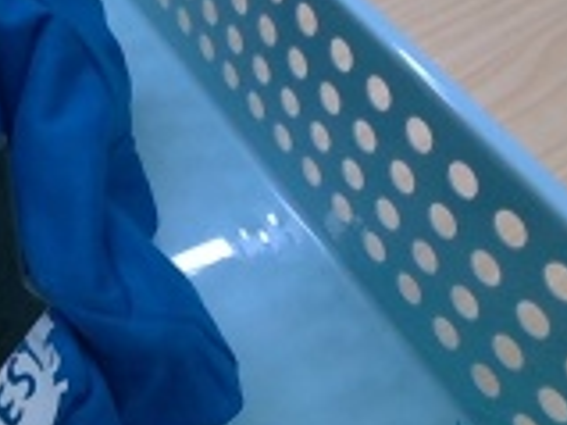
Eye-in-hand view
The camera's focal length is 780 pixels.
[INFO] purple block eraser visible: No.
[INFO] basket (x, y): 397,148
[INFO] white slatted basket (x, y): Not in frame.
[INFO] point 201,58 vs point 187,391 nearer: point 187,391
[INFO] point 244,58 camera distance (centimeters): 24
